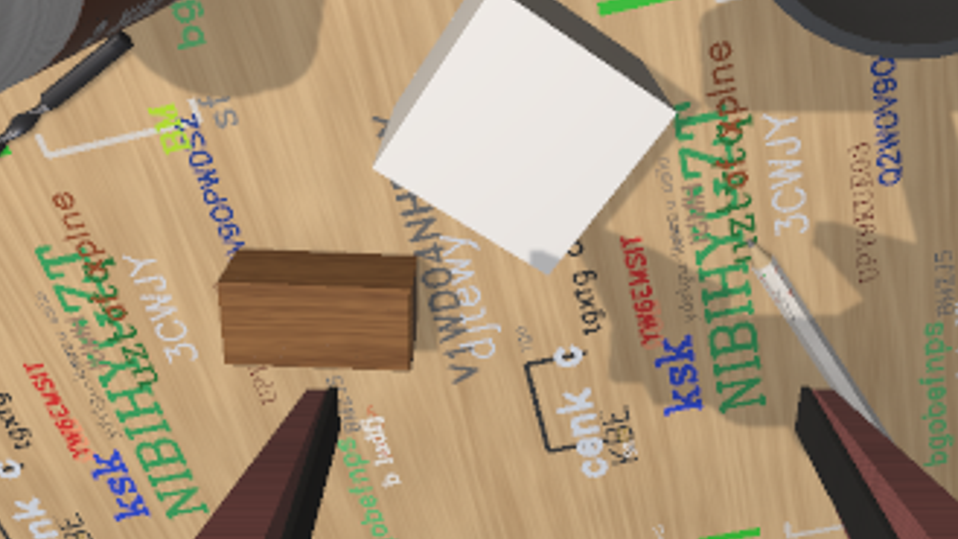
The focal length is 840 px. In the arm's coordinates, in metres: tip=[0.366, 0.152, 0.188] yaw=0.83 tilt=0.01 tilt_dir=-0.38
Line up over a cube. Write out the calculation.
Cube: at (522, 120)
Where the gripper would land: (534, 153)
Error right in the picture ≈ -0.002 m
Error up in the picture ≈ 0.009 m
Picture right, in the arm's axes = (cos(yaw), sin(yaw)) = (cos(0.83), sin(0.83)) = (0.675, 0.738)
Picture up, in the arm's axes = (-sin(yaw), cos(yaw)) = (-0.738, 0.675)
Move = error right × picture right + error up × picture up = -0.002 × (0.675, 0.738) + 0.009 × (-0.738, 0.675) = (-0.008, 0.005) m
Goal = tip + move = (0.366, 0.152) + (-0.008, 0.005) = (0.358, 0.157) m
Distance to move = √((-0.008)² + 0.005²) = 0.009 m
Lined up already (within 0.02 m)? 0.009 < 0.02, so yes
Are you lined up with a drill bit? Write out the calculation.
Drill bit: at (48, 100)
Where the gripper would land: (534, 153)
Error right in the picture ≈ -0.143 m
Error up in the picture ≈ -0.001 m
Picture right, in the arm's axes = (cos(yaw), sin(yaw)) = (cos(0.83), sin(0.83)) = (0.675, 0.738)
Picture up, in the arm's axes = (-sin(yaw), cos(yaw)) = (-0.738, 0.675)
Move = error right × picture right + error up × picture up = -0.143 × (0.675, 0.738) + (-0.001) × (-0.738, 0.675) = (-0.096, -0.106) m
Goal = tip + move = (0.366, 0.152) + (-0.096, -0.106) = (0.270, 0.046) m
Distance to move = √((-0.096)² + (-0.106)²) = 0.143 m
Lined up (within 0.02 m)? 0.143 ≥ 0.02, so no
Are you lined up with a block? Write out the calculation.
Block: at (318, 310)
Where the gripper would land: (534, 153)
Error right in the picture ≈ -0.063 m
Error up in the picture ≈ -0.062 m
Picture right, in the arm's axes = (cos(yaw), sin(yaw)) = (cos(0.83), sin(0.83)) = (0.675, 0.738)
Picture up, in the arm's axes = (-sin(yaw), cos(yaw)) = (-0.738, 0.675)
Move = error right × picture right + error up × picture up = -0.063 × (0.675, 0.738) + (-0.062) × (-0.738, 0.675) = (0.003, -0.088) m
Goal = tip + move = (0.366, 0.152) + (0.003, -0.088) = (0.369, 0.064) m
Distance to move = √(0.003² + (-0.088)²) = 0.088 m
Lined up (within 0.02 m)? 0.088 ≥ 0.02, so no
